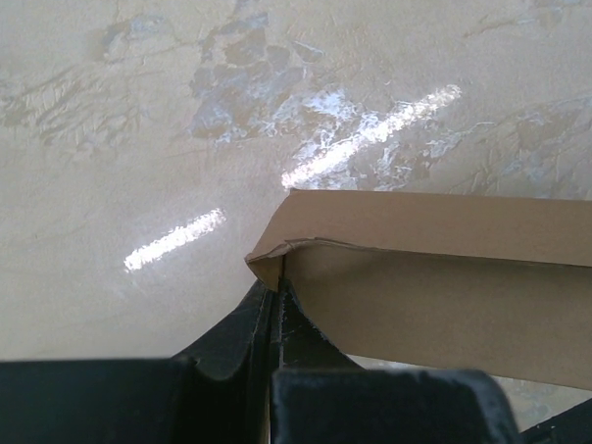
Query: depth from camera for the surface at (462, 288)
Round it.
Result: ~15 cm
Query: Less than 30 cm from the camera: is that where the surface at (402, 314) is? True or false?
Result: True
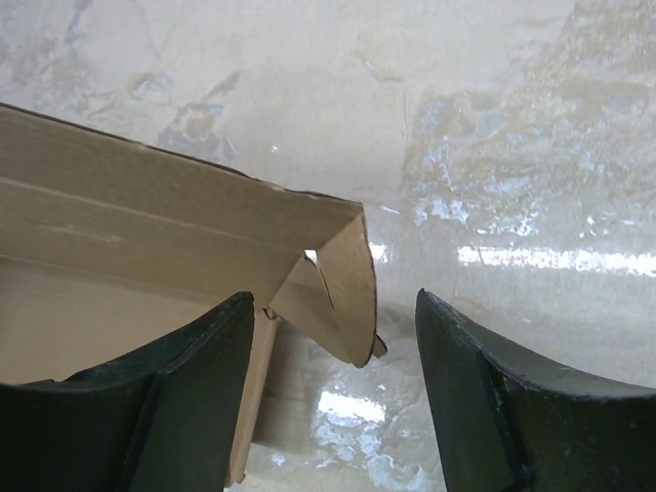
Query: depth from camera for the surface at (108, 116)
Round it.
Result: ~37 cm
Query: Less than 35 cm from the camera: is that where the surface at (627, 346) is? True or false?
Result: True
